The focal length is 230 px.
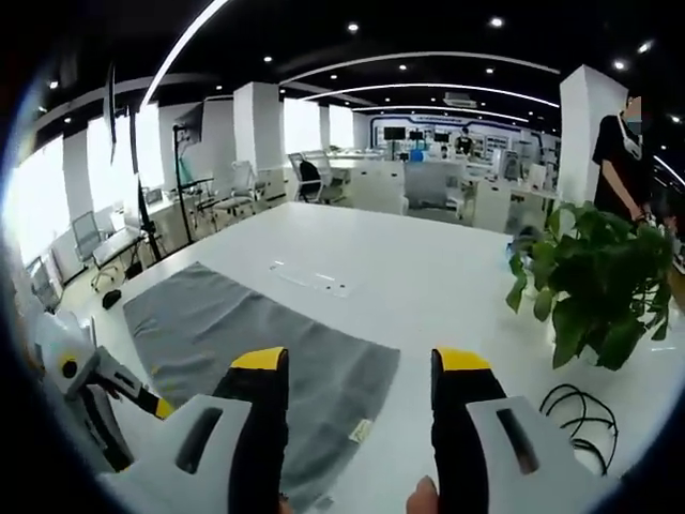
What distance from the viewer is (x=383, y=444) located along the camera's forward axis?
0.699 ft

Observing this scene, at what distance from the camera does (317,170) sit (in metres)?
2.69

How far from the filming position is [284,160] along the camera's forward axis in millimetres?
4667

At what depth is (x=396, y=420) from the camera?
0.25 meters

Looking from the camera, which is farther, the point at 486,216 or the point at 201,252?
the point at 486,216

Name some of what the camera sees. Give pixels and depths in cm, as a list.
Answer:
- grey towel [258,342]: 37.6 cm

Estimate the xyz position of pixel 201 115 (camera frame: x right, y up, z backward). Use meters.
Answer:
(-1.276, 1.133, -1.328)

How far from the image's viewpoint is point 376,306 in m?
0.47

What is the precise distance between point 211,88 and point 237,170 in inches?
96.79

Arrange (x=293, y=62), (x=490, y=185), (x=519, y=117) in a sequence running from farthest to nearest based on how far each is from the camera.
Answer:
1. (x=519, y=117)
2. (x=293, y=62)
3. (x=490, y=185)

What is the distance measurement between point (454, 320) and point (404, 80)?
5.55 meters

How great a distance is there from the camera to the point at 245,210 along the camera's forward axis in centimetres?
355.8

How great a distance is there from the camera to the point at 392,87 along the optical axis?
4666 mm

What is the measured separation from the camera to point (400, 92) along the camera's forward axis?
4.92 meters

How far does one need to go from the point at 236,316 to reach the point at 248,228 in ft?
1.87

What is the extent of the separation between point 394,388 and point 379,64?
16.221 feet

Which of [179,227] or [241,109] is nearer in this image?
[179,227]

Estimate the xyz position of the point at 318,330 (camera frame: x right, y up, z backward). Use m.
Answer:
(-0.068, -0.152, -0.412)
